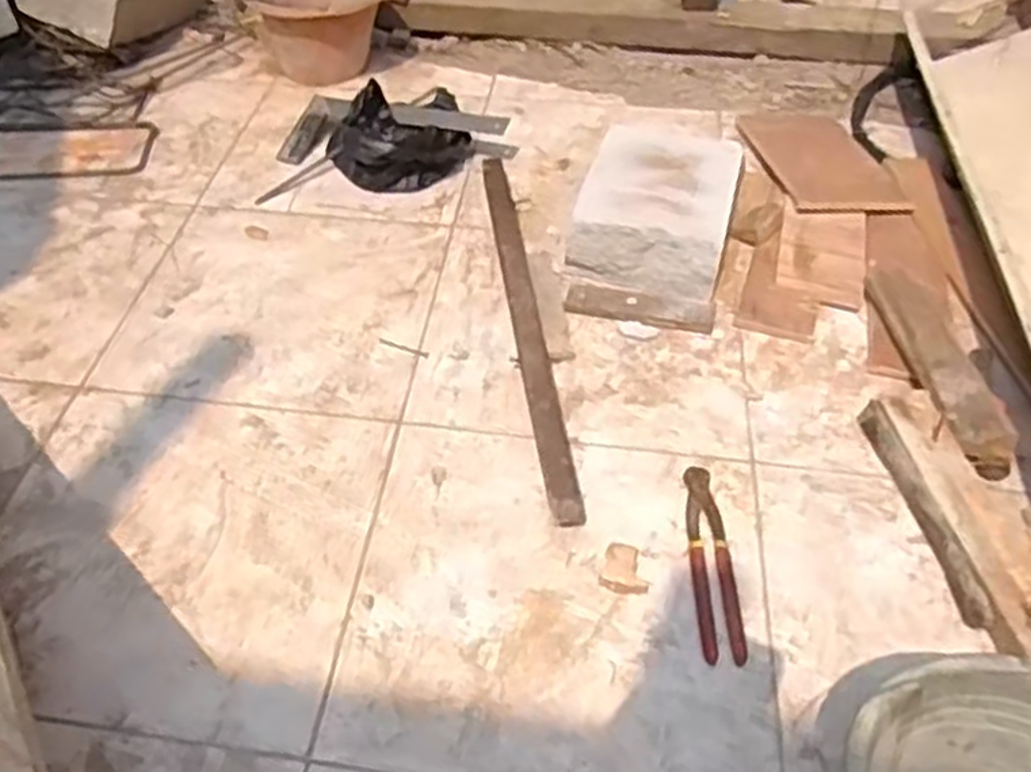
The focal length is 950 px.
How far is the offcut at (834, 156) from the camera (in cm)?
145.9
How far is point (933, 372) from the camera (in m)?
1.10
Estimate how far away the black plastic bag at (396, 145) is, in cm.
150.1
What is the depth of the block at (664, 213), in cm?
131.5
